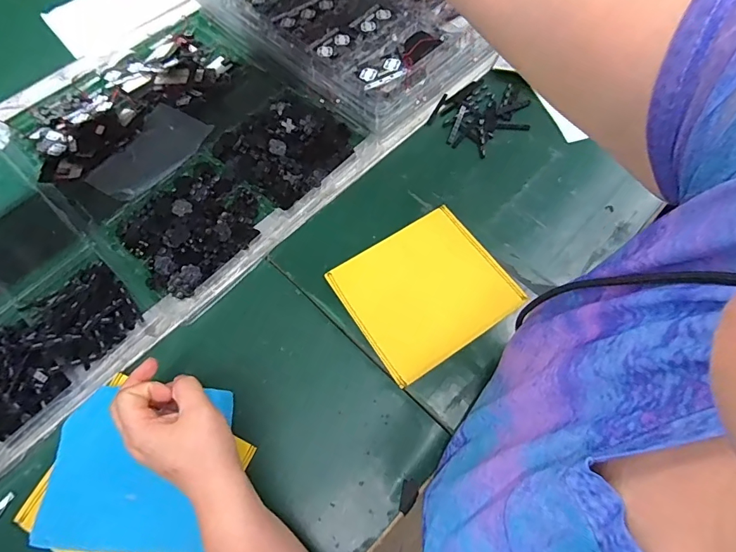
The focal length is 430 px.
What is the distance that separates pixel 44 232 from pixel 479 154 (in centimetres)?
55.8

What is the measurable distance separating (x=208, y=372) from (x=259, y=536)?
177 millimetres

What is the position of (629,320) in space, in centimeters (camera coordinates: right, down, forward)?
(15.3, 2.6, 25.2)

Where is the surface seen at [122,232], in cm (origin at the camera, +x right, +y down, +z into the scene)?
(-29.7, -5.3, 52.1)

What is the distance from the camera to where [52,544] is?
0.390 m

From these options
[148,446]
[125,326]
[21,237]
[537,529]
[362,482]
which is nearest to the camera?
[537,529]

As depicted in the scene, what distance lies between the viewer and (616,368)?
23.6 cm

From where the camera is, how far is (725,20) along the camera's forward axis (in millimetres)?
175

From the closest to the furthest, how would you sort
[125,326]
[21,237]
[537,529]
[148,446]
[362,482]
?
1. [537,529]
2. [148,446]
3. [362,482]
4. [125,326]
5. [21,237]

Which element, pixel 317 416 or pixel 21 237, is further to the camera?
pixel 21 237

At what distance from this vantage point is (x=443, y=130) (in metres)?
0.581

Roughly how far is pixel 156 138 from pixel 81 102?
0.142 m

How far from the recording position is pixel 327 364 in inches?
17.80

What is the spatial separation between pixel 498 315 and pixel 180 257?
0.355 m

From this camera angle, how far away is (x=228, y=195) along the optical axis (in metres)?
0.530

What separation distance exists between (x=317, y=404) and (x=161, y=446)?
0.489 ft

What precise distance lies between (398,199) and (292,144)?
15.2 centimetres

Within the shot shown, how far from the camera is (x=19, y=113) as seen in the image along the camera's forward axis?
608 mm

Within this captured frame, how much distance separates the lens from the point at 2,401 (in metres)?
0.420

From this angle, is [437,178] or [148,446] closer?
[148,446]

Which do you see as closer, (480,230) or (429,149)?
(480,230)

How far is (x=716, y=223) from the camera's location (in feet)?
0.659

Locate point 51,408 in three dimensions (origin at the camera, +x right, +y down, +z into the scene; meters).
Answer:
(-0.315, 0.132, 0.428)
